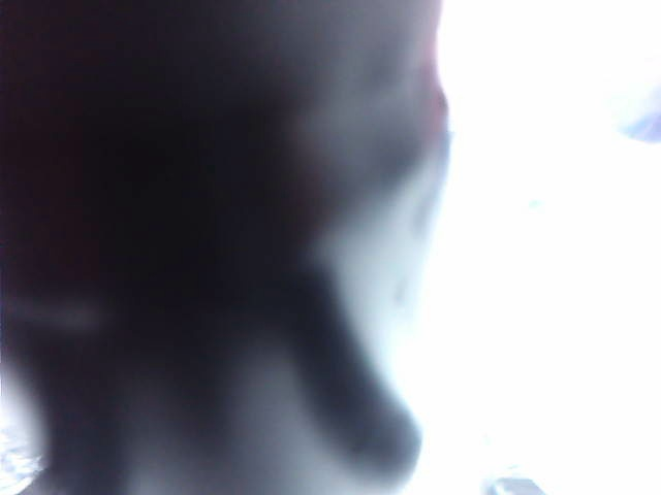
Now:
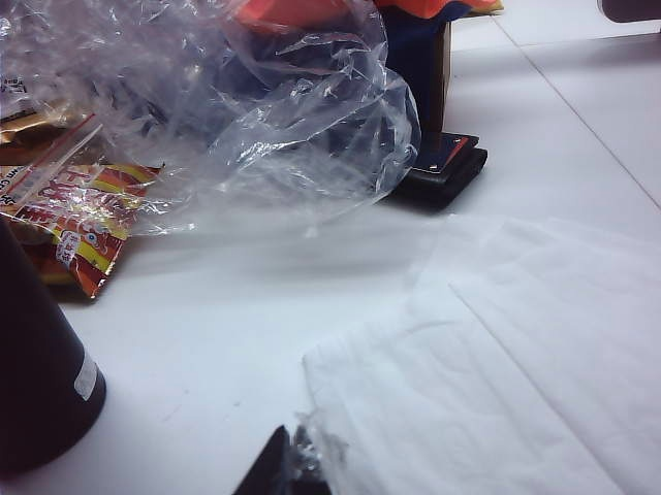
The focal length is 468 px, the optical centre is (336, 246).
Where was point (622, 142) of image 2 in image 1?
out of view
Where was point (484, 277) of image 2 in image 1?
out of view
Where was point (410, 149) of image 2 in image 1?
out of view
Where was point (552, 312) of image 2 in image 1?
out of view
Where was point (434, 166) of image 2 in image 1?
out of view
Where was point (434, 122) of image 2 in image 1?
out of view
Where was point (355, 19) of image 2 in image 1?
out of view
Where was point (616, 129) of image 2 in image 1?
out of view
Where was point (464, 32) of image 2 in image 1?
out of view
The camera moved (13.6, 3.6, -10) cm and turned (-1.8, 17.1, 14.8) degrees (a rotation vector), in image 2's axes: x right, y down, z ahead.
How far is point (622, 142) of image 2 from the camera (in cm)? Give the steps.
Same point in image 1: out of view, so can't triangulate
Estimated depth ≈ 41.3 cm
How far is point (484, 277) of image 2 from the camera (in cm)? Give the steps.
Same point in image 1: out of view, so can't triangulate
Estimated depth ≈ 29.2 cm
